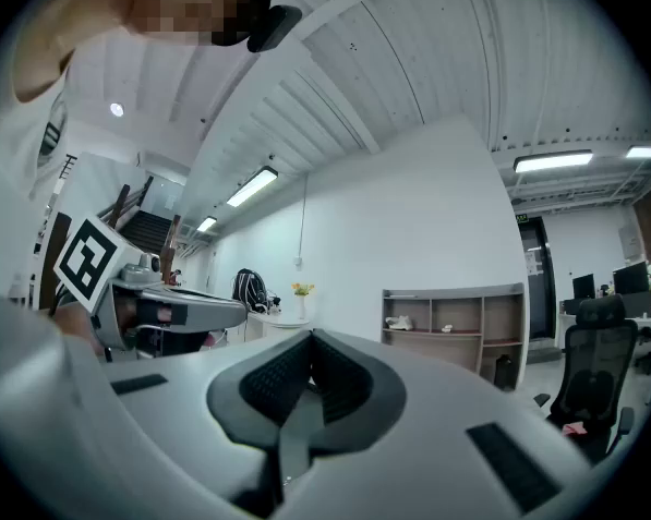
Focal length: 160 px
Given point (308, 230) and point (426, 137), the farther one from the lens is point (308, 230).
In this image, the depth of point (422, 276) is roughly 43.0 in.
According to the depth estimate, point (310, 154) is 73.3 in from the camera.
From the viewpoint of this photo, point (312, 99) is 45.8 in away.
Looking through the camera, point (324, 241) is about 67.8 in away.
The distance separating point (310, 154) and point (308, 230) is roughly 39.3 in.
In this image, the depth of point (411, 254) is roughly 46.0 in.
